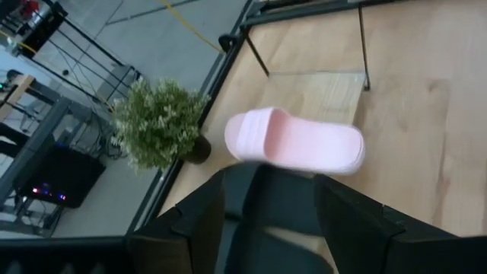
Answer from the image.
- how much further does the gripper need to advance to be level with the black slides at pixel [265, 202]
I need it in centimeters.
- 22 cm
